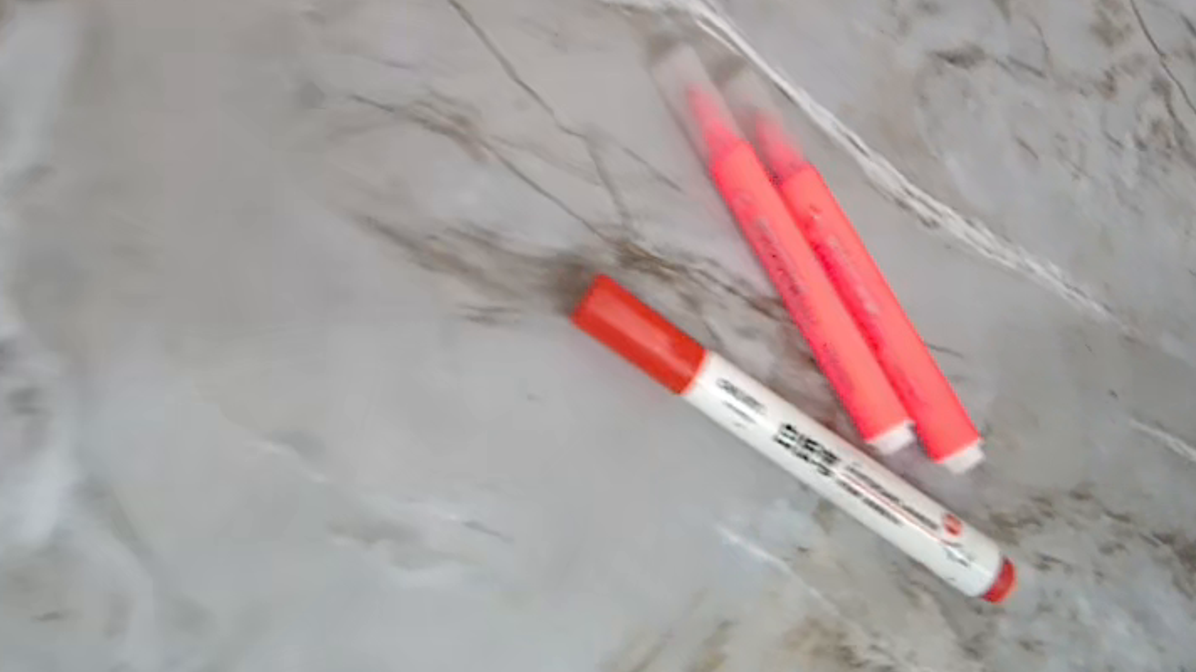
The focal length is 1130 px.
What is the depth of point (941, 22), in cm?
43.0
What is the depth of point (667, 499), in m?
0.316
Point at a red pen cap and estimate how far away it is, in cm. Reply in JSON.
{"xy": [613, 311], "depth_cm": 31.9}
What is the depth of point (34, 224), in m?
0.294
